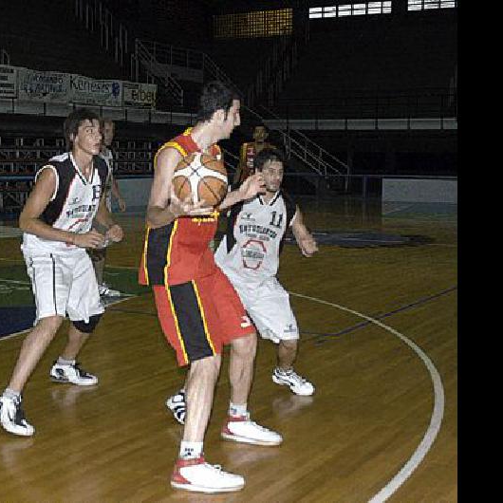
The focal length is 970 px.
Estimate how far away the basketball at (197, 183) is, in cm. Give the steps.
Opposite edges: (172, 181), (228, 181)
True size ≈ 24.9 cm
Apparent size = 228 - 172 = 56 px
Distance from the camera = focal length × true size / apparent size = 970 × 24.9 / 56 = 431.3 cm
